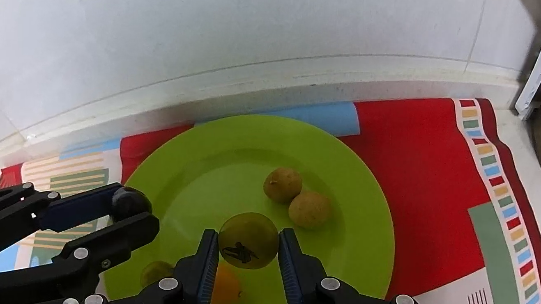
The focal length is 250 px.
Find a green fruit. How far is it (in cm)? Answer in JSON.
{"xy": [248, 239], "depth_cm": 10.5}
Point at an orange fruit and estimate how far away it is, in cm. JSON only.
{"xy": [226, 286], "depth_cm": 14.0}
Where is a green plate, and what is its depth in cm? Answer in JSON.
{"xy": [347, 173], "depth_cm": 18.2}
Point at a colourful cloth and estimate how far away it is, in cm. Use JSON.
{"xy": [429, 173], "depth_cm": 18.4}
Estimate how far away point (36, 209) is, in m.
0.105
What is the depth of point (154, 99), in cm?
23.0
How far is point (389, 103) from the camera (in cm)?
21.8
